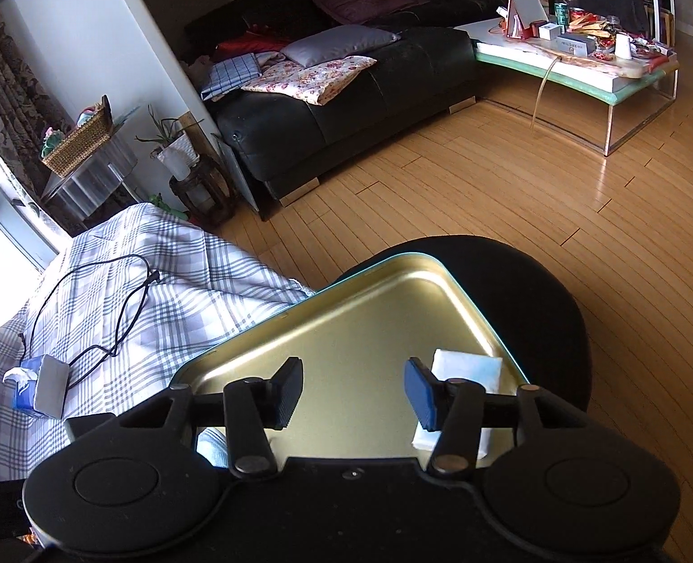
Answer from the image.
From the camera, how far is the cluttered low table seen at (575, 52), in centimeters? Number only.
71.2
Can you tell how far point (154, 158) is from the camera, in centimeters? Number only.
106.4
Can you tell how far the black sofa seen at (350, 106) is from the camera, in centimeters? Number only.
100.0
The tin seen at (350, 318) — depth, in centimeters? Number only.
32.0
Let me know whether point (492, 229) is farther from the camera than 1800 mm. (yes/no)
no
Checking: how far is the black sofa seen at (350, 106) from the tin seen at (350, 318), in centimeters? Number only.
91.2
